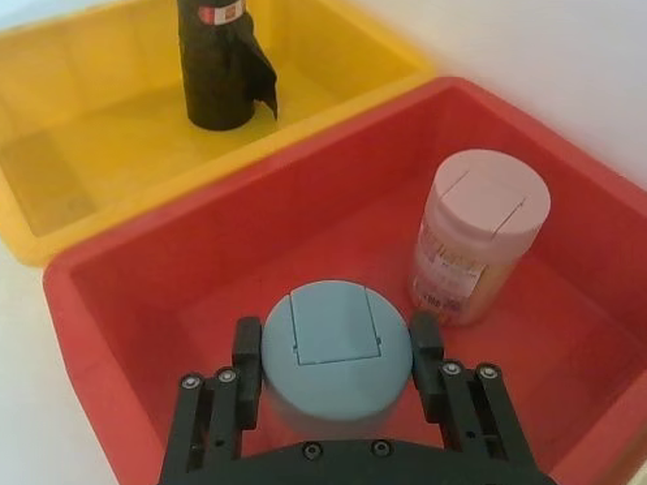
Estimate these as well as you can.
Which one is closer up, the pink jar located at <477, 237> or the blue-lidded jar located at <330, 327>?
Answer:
The blue-lidded jar
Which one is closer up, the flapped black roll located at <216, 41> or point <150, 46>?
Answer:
The flapped black roll located at <216, 41>
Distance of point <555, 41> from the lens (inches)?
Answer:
Roughly 10.4in
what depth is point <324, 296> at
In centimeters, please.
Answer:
Roughly 18.1cm
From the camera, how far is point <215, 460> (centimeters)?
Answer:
Roughly 12.6cm
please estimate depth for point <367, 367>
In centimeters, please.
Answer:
Roughly 16.8cm
